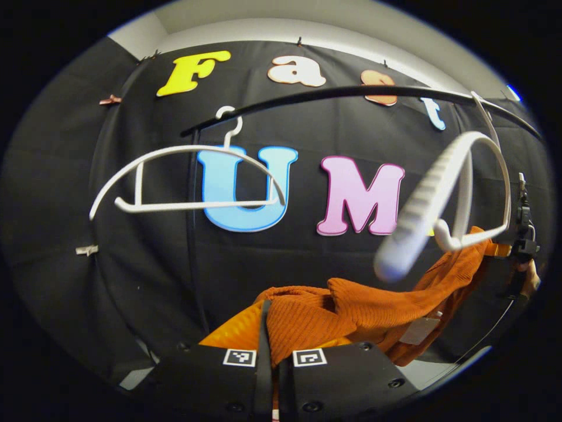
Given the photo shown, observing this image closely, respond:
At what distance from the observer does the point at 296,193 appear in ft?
1.96

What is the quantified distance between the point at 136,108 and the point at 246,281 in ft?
3.05

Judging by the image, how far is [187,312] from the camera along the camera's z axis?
0.61 meters

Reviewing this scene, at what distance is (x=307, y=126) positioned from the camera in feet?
1.91

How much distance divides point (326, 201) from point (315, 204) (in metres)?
0.04

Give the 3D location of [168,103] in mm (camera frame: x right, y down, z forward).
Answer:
(-434, -484, 522)

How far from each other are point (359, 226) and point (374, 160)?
0.29 metres

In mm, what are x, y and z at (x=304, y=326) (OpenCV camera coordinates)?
(13, 67, 79)

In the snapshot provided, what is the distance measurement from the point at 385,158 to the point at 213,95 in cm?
70.3

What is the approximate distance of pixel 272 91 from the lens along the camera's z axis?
22.11 inches

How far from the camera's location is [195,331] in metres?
0.62

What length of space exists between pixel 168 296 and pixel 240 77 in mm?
1044

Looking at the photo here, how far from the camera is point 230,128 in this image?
1.820ft

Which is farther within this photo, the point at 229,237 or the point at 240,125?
the point at 229,237

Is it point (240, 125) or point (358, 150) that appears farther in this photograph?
point (358, 150)

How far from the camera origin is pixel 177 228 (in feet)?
1.89

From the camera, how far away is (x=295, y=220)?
0.60 meters

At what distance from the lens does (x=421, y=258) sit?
1.886 ft

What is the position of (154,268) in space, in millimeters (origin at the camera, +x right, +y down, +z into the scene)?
(-492, 253, 581)

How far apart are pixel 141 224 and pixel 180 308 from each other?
0.42 m
